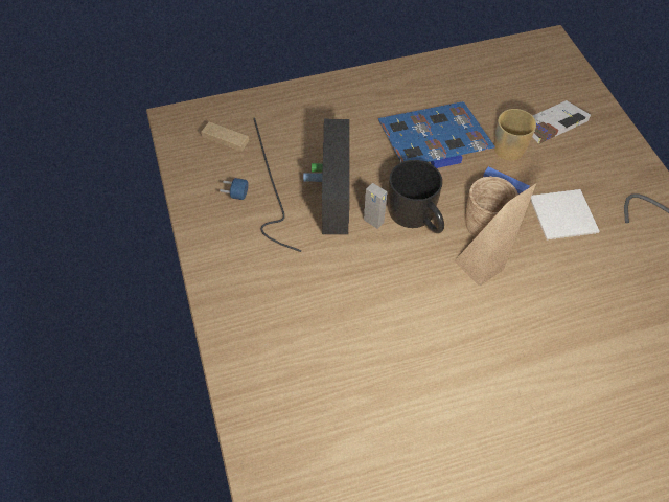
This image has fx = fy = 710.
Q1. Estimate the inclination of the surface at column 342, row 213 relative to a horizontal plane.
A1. Approximately 90°

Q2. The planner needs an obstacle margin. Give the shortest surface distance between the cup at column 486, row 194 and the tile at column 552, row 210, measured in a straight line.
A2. Approximately 56 mm

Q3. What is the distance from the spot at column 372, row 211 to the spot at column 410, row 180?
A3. Approximately 92 mm

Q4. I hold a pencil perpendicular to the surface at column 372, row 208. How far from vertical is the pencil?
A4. Approximately 90°

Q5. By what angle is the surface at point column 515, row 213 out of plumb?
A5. Approximately 0°

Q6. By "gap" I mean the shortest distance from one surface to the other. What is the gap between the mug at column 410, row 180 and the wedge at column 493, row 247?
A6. Approximately 45 mm

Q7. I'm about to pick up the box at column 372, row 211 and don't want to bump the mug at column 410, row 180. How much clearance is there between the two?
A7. Approximately 12 mm

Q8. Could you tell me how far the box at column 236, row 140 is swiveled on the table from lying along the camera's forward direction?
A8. Approximately 65°

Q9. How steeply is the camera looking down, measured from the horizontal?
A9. Approximately 56°

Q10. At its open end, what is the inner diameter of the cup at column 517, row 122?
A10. Approximately 58 mm

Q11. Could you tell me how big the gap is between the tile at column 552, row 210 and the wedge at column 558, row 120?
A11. Approximately 110 mm

